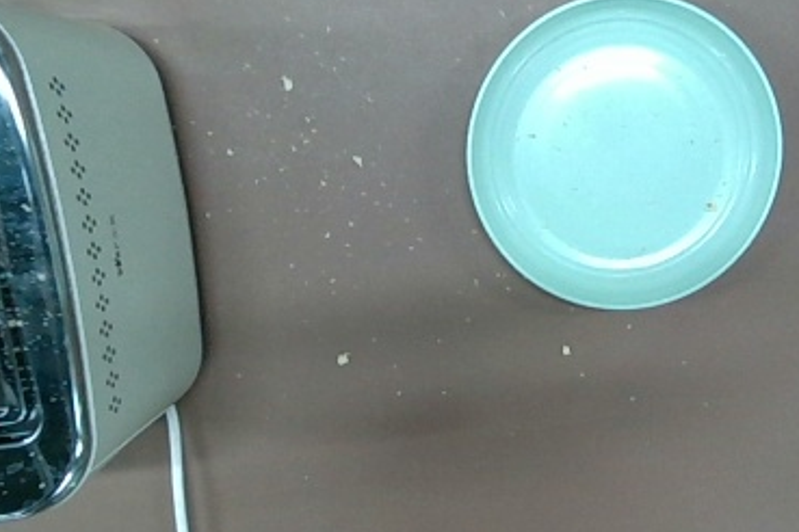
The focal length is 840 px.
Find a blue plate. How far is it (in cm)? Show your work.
Pixel: (626, 133)
Edge pixels: (468, 150), (780, 150)
Size in pixels = 780 − 468 = 312 px
Real size ≈ 19.7 cm
Distance = focal length × real size / size in pixels = 840 × 19.7 / 312 = 53.0 cm
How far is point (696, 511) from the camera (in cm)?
59.8
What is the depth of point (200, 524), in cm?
59.1
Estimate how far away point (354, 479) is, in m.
0.587
